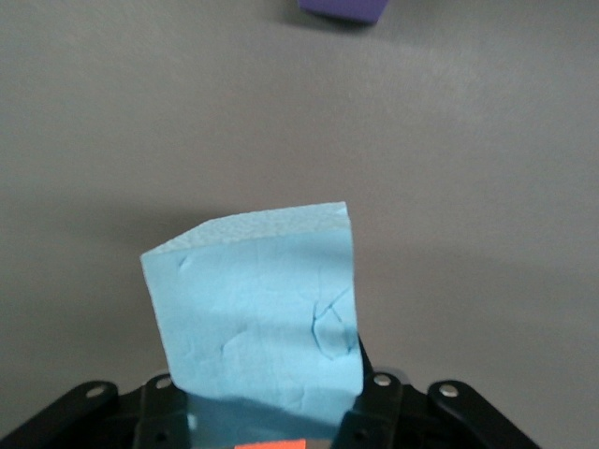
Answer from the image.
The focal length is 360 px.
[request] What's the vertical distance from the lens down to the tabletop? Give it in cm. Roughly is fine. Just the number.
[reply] 30
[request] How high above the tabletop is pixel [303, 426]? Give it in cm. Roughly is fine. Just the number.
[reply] 20
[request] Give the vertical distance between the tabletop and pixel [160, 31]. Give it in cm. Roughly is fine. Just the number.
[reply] 0
